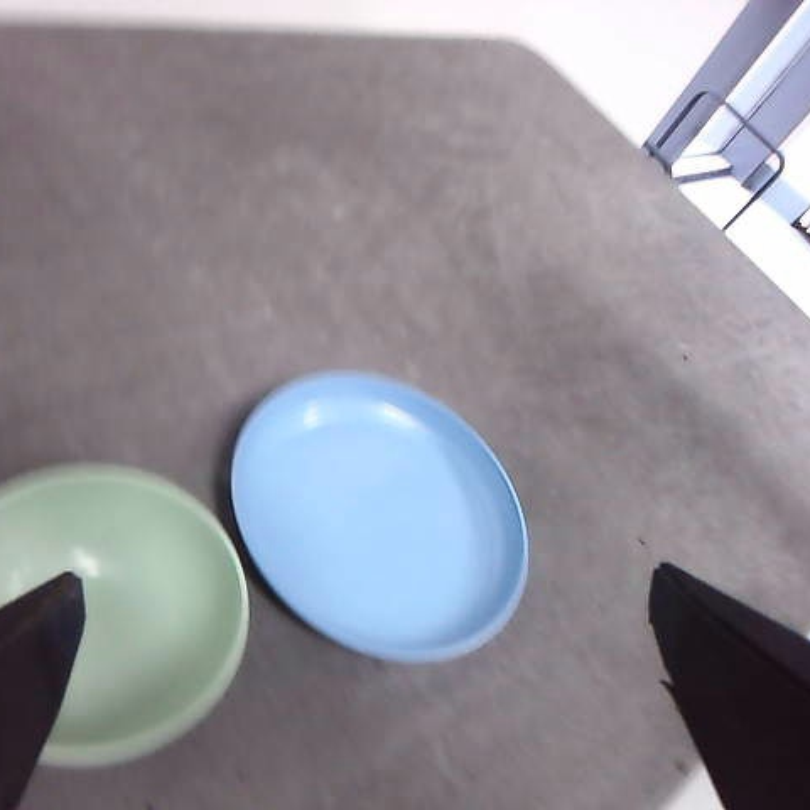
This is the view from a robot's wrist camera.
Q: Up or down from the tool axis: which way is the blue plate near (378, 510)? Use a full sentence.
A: In the tool frame, pointing straight at the blue plate near (378, 510) requires the gripper to move down.
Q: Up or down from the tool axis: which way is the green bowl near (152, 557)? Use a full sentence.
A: For pointing at the green bowl near (152, 557), the required vertical shift in the gripper frame is down.
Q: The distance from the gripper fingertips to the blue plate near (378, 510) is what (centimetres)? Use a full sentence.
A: The blue plate near (378, 510) lies roughly 37.0 centimetres from the fingertips.
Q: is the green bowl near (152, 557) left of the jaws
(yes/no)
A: Yes
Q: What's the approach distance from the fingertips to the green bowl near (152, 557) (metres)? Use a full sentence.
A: The green bowl near (152, 557) lies ahead of the gripper tips, along the gripper axis, by 0.244 metres.
